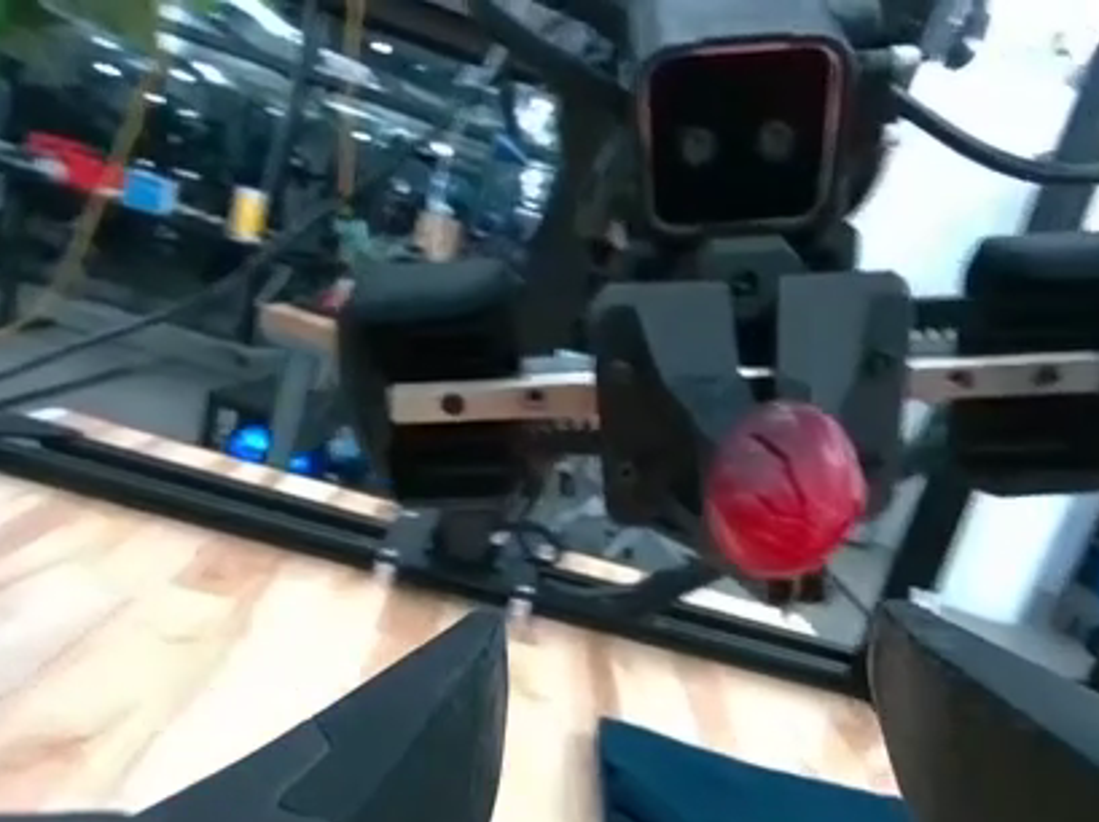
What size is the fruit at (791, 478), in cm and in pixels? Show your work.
Real size ≈ 2.8 cm
Edges: (728, 564), (836, 420)
Apparent size = sqrt((836 - 728)^2 + (564 - 420)^2) = 180 px
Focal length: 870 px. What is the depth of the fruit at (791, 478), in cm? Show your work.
Distance from the camera = focal length * real size / apparent size = 870 * 2.8 / 180 = 13.5 cm
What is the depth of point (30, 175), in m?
3.919
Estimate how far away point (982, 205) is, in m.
4.625
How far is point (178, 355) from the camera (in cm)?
425.7
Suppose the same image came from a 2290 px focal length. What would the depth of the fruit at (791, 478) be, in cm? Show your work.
Distance from the camera = focal length * real size / apparent size = 2290 * 2.8 / 180 = 35.6 cm
